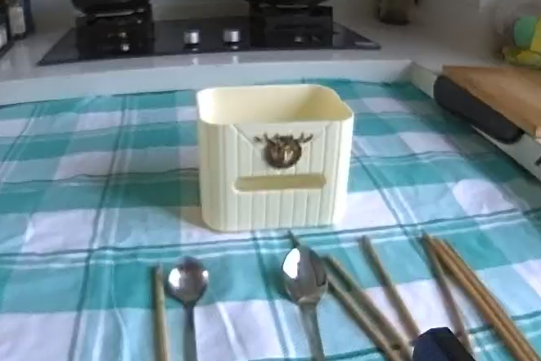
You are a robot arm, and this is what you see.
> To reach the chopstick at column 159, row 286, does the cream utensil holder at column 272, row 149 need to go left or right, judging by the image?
left
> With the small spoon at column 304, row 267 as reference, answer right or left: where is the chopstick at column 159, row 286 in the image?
left
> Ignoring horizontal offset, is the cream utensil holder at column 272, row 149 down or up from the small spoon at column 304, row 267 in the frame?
up
